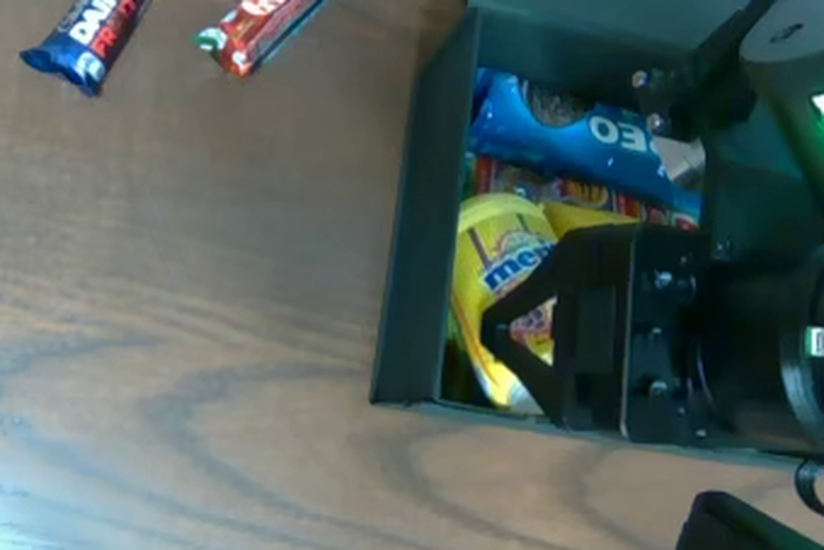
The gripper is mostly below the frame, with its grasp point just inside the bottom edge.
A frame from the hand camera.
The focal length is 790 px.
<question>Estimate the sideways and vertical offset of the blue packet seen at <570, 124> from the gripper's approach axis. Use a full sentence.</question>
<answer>Aligning the claw with the blue packet seen at <570, 124> in the gripper's own frame takes 12.9cm right and 4.2cm down.</answer>
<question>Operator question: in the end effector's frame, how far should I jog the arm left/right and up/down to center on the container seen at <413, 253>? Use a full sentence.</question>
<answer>The sideways and vertical offset from the gripper's axis to the container seen at <413, 253> is 5.0cm right and 9.3cm down.</answer>
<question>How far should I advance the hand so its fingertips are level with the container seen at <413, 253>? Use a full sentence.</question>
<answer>Measured along the approach axis, the fingertips are short of the container seen at <413, 253> by 26.7cm.</answer>
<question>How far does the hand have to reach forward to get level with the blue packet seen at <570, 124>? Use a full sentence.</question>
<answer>The blue packet seen at <570, 124> lies ahead of the gripper tips, along the gripper axis, by 30.8cm.</answer>
